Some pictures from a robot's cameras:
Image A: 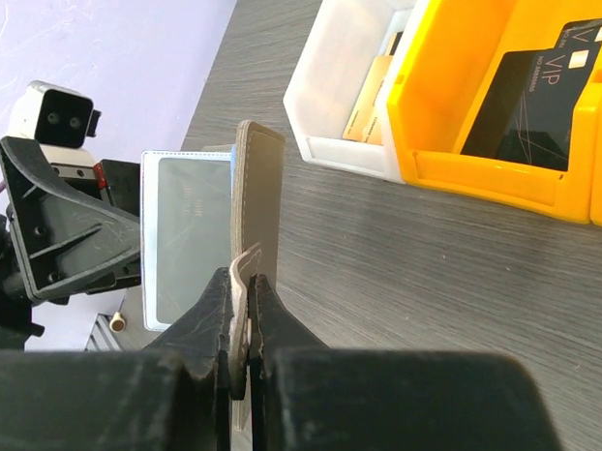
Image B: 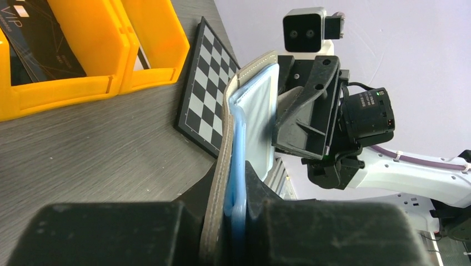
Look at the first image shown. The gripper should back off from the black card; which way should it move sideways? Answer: left
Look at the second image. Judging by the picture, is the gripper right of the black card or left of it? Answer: right
